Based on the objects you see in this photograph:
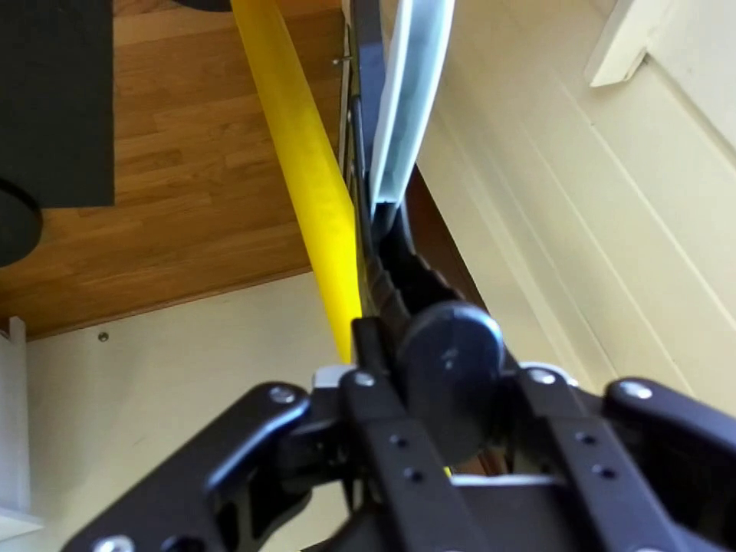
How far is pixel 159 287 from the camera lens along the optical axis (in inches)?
70.39

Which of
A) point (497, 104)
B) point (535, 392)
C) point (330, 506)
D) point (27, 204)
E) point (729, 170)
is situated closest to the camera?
point (535, 392)

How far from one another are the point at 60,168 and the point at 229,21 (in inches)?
20.55

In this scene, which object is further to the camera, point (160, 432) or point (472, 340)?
point (160, 432)

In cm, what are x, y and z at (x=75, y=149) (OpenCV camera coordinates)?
(-65.5, -28.3, 121.4)

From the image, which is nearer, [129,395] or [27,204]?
[27,204]

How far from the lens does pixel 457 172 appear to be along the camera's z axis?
2.785 feet

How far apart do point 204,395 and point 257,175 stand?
28.54 inches

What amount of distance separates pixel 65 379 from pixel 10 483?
1.424 feet

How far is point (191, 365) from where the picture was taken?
178.8cm

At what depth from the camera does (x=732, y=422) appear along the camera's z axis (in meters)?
0.115

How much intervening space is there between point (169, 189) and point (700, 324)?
49.55 inches

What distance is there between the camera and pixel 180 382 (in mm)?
1754

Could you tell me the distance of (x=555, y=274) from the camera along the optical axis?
675 mm

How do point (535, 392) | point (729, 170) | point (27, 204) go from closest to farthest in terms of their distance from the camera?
point (535, 392), point (729, 170), point (27, 204)

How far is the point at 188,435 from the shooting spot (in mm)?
1663

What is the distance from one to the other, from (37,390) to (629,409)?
6.432 feet

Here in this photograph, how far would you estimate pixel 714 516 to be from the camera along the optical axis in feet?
0.361

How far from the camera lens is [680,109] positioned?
454 millimetres

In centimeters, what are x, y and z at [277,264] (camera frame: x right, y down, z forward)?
(-30.8, -4.0, 189.4)

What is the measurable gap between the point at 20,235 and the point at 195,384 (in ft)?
2.258

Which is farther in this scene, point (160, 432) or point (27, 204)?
point (160, 432)

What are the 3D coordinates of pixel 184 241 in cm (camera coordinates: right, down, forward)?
(-54.5, -10.3, 162.8)
